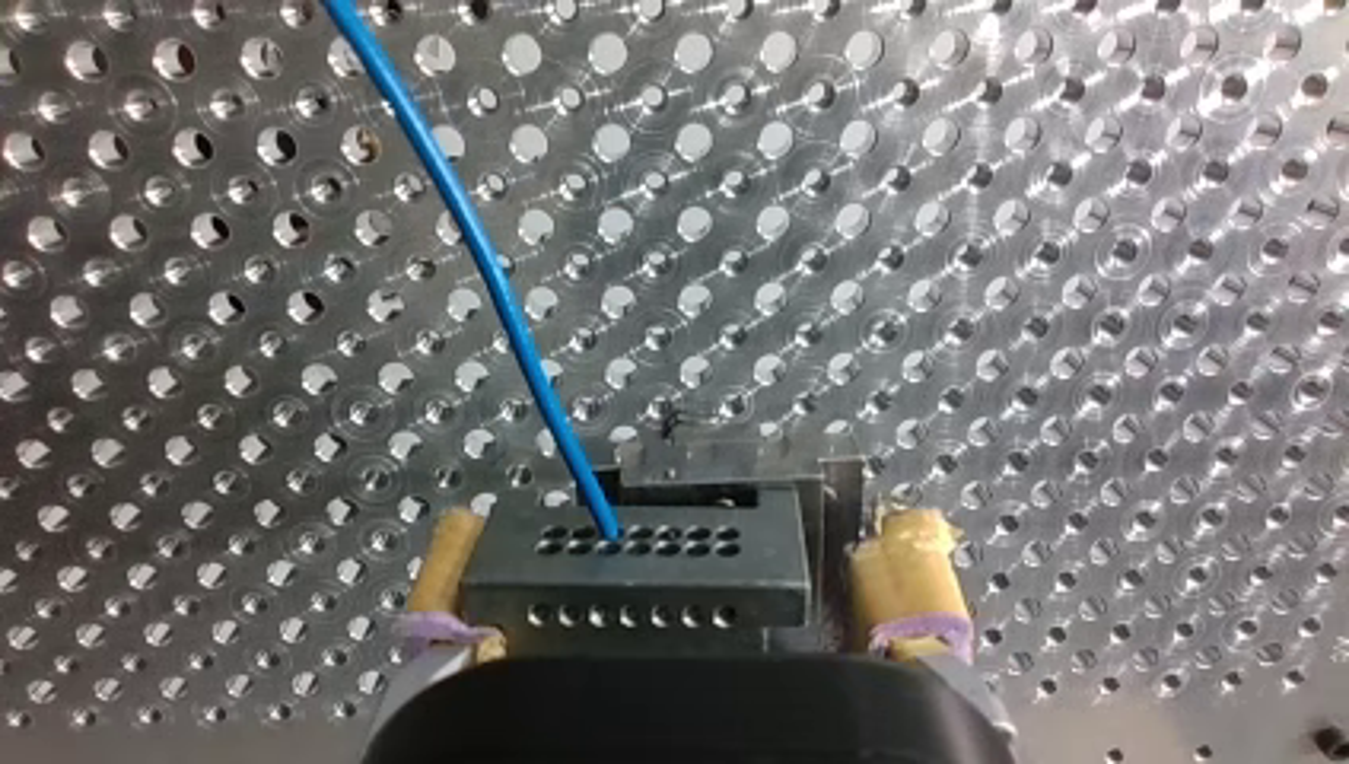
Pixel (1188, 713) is 0.0 inches above the table.
